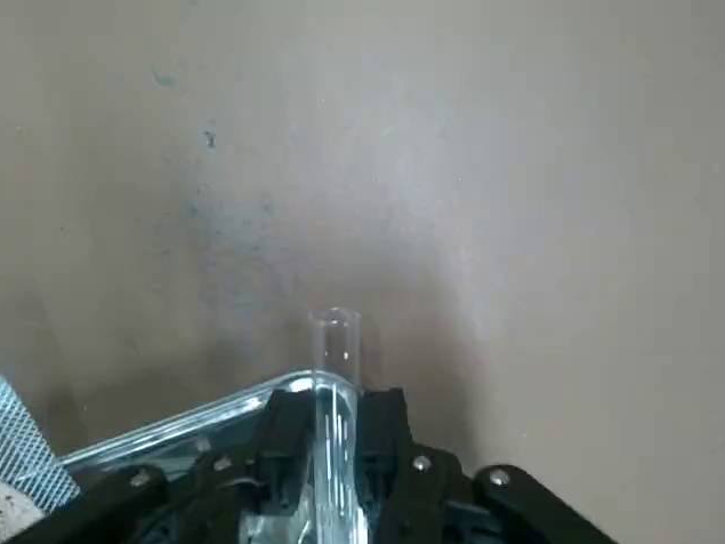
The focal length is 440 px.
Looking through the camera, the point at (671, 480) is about 18.8 cm away.
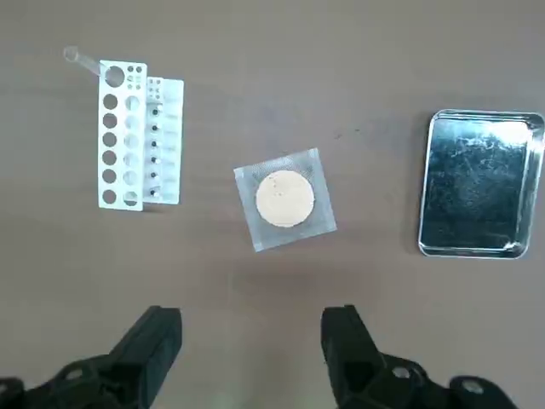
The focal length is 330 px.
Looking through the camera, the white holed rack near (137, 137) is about 49.9 cm away.
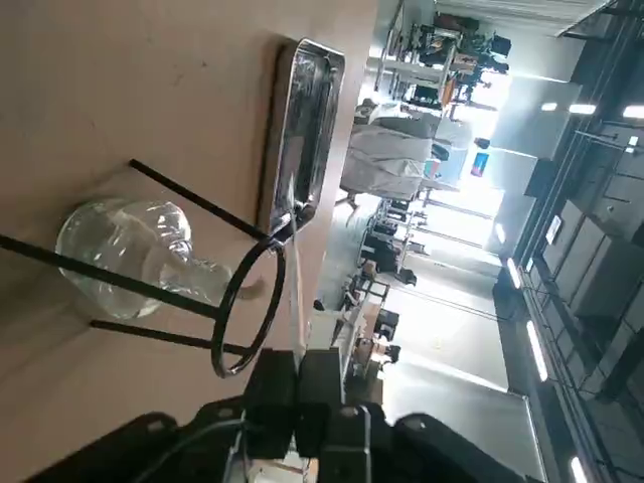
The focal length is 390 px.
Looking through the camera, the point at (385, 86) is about 512.3 cm away.
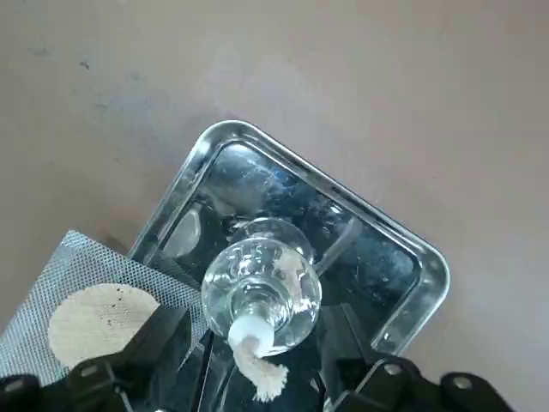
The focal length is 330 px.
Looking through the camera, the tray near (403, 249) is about 24.8 cm away.
